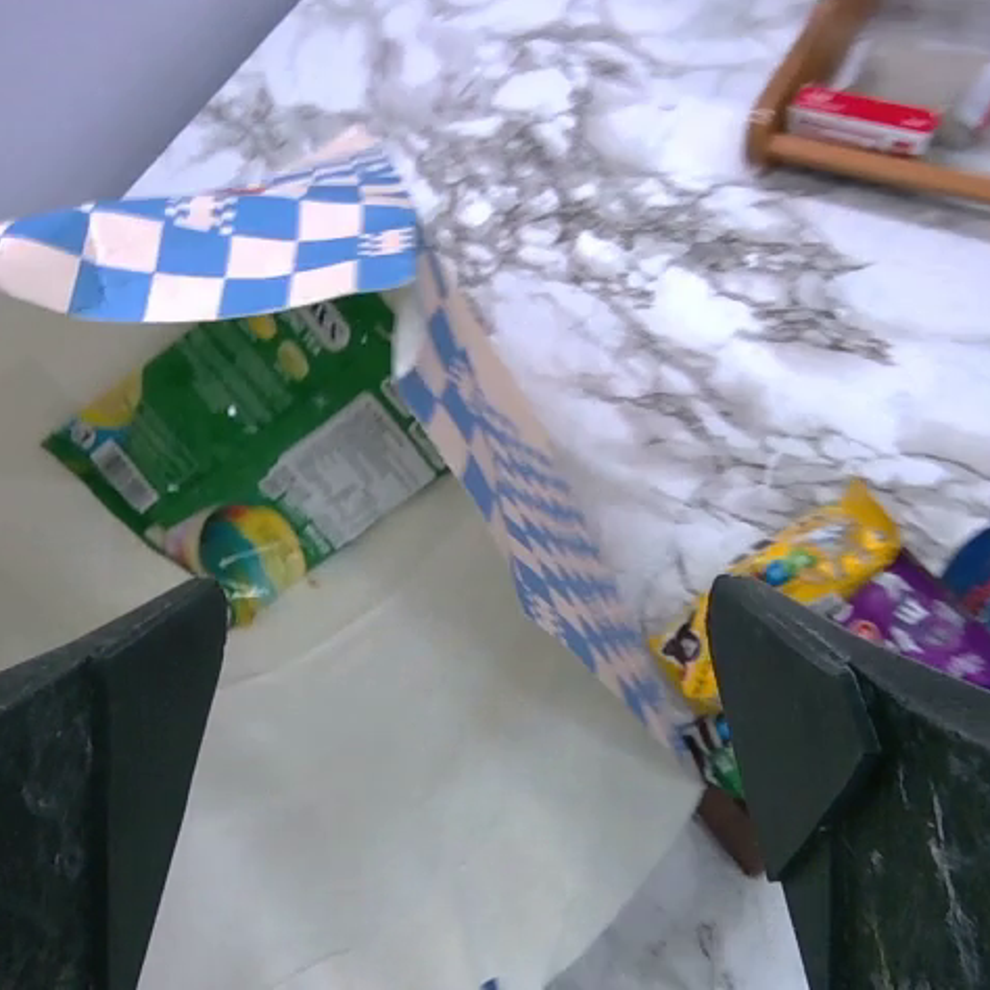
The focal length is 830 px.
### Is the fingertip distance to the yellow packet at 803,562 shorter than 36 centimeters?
Yes

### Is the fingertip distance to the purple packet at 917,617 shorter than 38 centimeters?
Yes

